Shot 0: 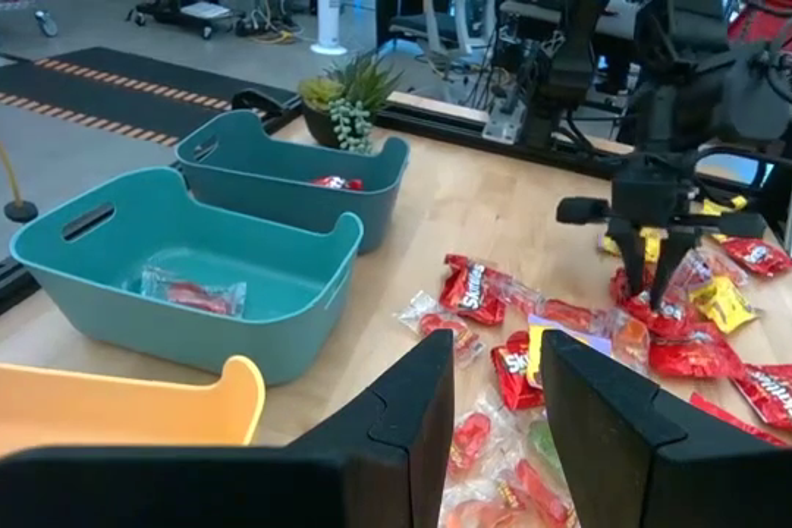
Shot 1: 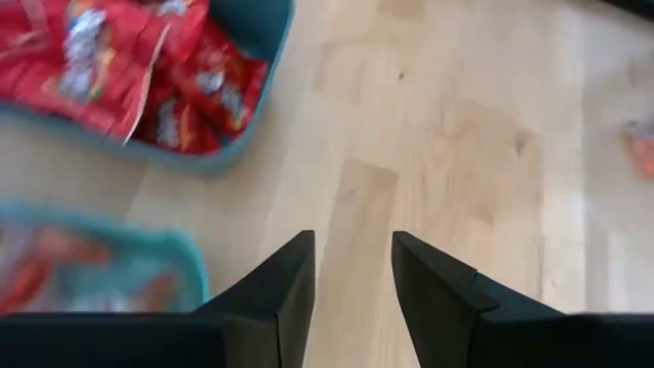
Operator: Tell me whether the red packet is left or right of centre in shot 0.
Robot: Right.
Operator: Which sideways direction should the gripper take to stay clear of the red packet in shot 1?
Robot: Right.
